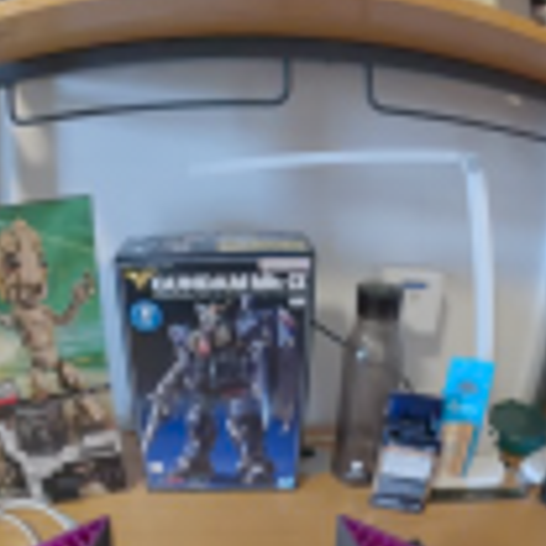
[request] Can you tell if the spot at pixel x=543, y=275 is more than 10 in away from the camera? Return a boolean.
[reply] True
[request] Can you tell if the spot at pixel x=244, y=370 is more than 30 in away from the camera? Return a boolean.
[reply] False
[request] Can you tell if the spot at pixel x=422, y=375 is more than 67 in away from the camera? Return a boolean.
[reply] False
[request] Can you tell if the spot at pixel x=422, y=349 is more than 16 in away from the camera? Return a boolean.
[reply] True
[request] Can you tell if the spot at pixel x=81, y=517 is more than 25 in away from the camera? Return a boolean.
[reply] False
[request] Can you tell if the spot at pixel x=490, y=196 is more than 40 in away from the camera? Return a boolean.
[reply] False
